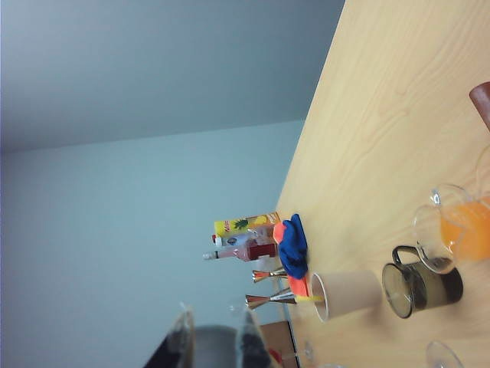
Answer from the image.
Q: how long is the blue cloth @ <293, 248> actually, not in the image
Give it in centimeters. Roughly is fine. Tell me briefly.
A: About 17 cm, I think.
